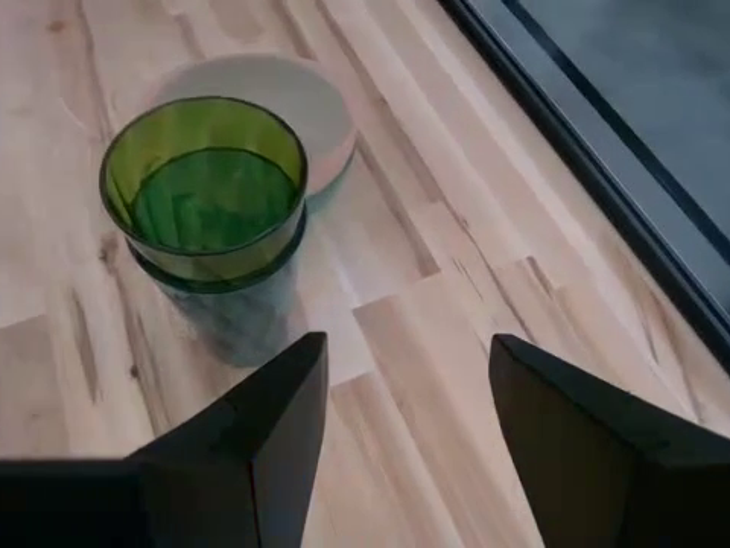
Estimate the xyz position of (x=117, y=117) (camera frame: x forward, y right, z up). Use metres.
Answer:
(0.474, -0.237, 0.150)

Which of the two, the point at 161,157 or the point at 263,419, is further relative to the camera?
the point at 161,157

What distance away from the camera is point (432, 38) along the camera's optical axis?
0.587m

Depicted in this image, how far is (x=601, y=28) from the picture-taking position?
211.1cm

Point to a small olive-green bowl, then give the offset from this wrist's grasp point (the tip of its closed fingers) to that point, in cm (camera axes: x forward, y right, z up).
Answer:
(204, 186), offset (15.5, -9.6, 6.5)

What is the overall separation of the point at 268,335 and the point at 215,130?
134mm

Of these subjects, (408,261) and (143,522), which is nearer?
(143,522)

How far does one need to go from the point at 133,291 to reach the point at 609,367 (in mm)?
391

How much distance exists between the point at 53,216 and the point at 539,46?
6.661ft

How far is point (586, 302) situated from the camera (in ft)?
1.425

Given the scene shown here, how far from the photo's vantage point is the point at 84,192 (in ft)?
1.413

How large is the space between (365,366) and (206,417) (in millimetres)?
320

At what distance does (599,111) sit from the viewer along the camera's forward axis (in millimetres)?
1800

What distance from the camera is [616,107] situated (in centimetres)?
185.3

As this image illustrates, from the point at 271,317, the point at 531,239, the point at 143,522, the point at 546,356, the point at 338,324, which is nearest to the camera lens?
the point at 143,522

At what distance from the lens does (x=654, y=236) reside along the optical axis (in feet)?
1.539

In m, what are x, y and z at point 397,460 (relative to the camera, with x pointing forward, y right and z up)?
(0.352, 0.023, -0.133)

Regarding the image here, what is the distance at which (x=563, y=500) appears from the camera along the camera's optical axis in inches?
3.01
